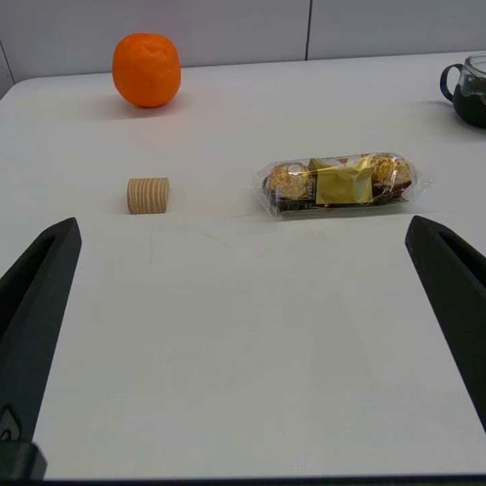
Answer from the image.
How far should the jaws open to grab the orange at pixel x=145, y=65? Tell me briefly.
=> The orange at pixel x=145, y=65 has a width of 7.1cm.
